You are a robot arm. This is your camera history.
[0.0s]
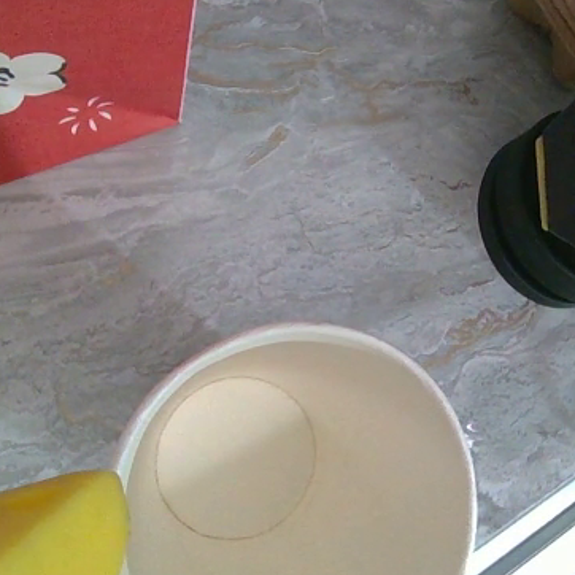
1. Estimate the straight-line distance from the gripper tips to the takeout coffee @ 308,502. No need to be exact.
Approximately 6 in.
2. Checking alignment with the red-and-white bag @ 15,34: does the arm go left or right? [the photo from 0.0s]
Left.
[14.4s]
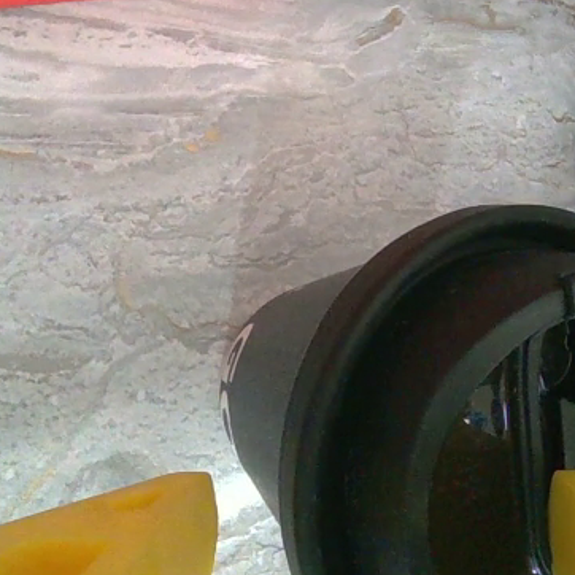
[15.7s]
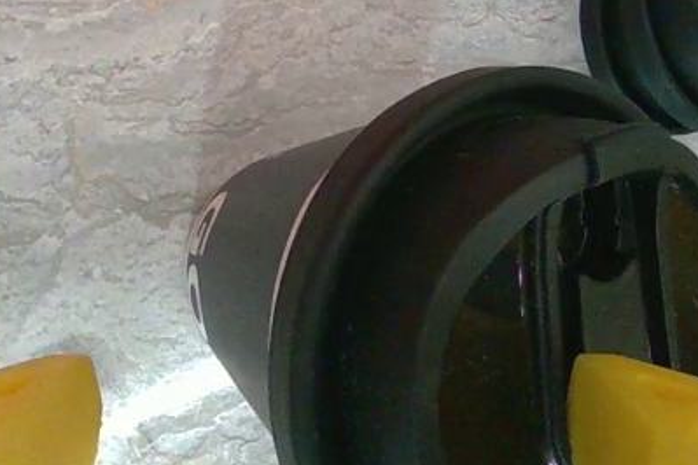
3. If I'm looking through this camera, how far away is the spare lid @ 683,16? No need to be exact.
Approximately 9 in.
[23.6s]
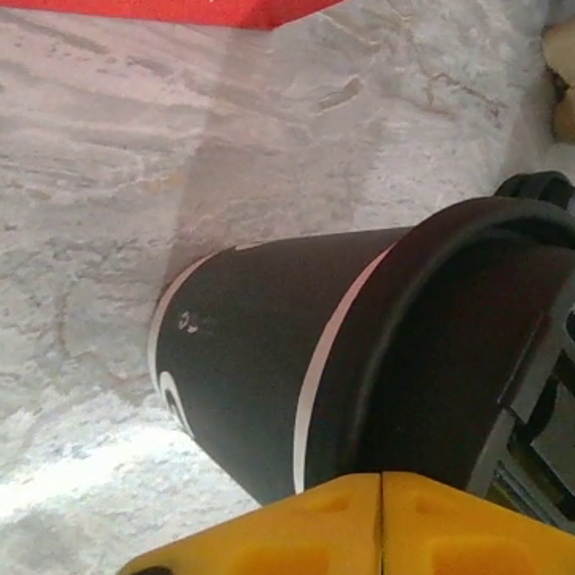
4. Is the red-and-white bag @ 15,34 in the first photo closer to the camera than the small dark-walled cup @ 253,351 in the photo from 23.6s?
No.
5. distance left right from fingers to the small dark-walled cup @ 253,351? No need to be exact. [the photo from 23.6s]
1 in to the left.
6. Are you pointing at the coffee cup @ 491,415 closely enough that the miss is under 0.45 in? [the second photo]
No.
